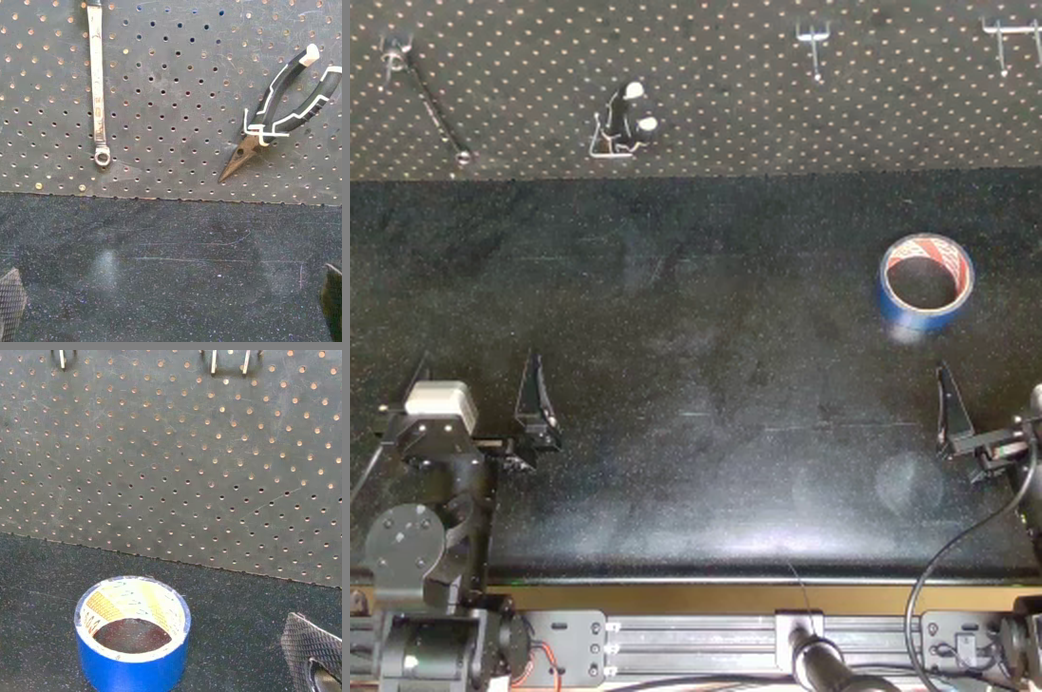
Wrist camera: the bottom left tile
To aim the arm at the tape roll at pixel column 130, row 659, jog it one centimetre to the left and ten centimetres down.
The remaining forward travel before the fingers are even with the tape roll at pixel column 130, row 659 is six centimetres.
